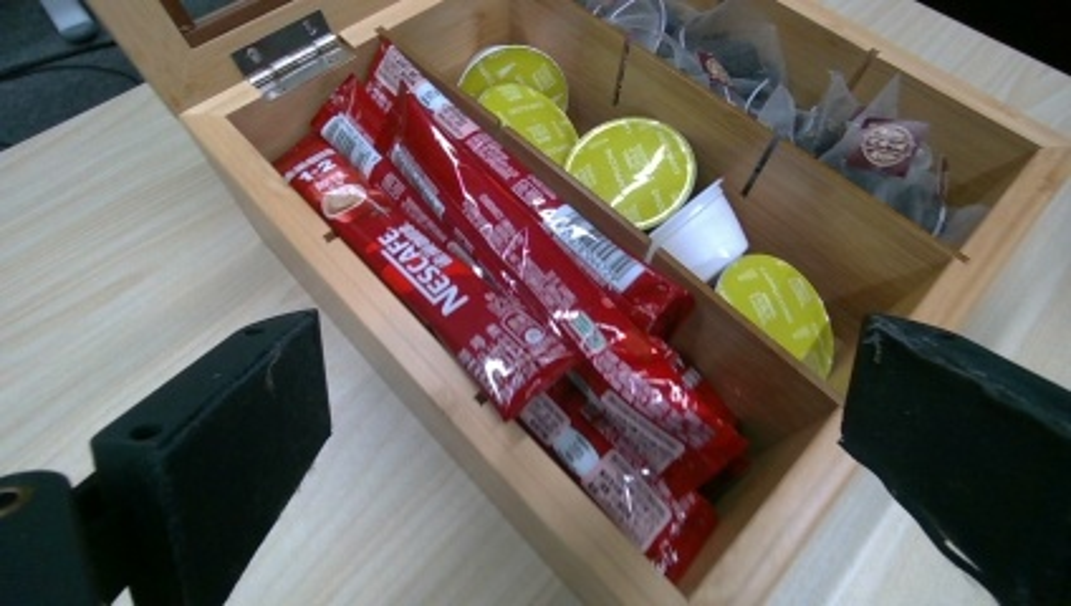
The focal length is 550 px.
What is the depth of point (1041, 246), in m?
0.270
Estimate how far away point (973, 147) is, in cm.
21.2
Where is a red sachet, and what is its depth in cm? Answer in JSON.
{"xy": [506, 347], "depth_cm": 14.5}
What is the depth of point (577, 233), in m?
0.170
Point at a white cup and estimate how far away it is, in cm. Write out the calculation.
Location: (700, 236)
Opposite edges: (676, 212), (720, 266)
Span in the image = sqrt((720 - 676)^2 + (266 - 212)^2) = 70 px
True span: about 2.6 cm
Depth = focal length * true span / span in the image = 550 * 2.6 / 70 = 20.4 cm
